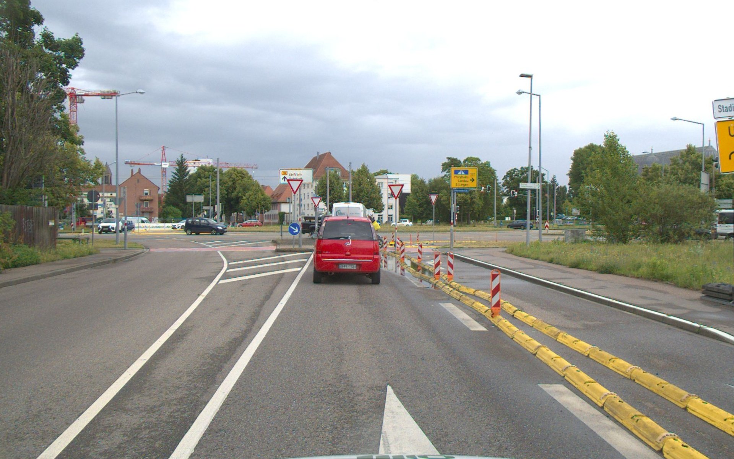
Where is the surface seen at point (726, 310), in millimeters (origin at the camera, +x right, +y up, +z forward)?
(6040, -1378, 10546)

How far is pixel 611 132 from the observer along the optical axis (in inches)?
1358

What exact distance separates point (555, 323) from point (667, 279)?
22.0ft

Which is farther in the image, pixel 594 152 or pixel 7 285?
pixel 594 152

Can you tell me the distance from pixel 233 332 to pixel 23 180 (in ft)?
67.7

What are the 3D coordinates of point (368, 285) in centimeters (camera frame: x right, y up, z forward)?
(-11, -136, 1482)

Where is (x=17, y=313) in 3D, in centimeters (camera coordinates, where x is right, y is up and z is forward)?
(-619, -145, 1073)

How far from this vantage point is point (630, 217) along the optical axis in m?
32.9

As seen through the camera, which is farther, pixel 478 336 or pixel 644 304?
pixel 644 304

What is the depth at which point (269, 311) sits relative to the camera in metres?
10.2

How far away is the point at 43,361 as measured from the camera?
6892 millimetres

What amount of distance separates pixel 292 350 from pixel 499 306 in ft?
17.0

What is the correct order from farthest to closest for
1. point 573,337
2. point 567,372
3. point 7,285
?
1. point 7,285
2. point 573,337
3. point 567,372

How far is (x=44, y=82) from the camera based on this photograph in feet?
83.6

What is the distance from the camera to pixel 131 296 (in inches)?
504

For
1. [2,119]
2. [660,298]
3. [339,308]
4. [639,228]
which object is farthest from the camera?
[639,228]

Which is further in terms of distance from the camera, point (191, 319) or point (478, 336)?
point (191, 319)

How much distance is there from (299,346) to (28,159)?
22054 millimetres

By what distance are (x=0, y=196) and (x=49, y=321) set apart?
1665cm

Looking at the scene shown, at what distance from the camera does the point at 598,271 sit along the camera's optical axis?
17.1m

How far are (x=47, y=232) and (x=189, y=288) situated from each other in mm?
14289

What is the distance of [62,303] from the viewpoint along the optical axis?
1181 cm

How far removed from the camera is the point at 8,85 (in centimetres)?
2450
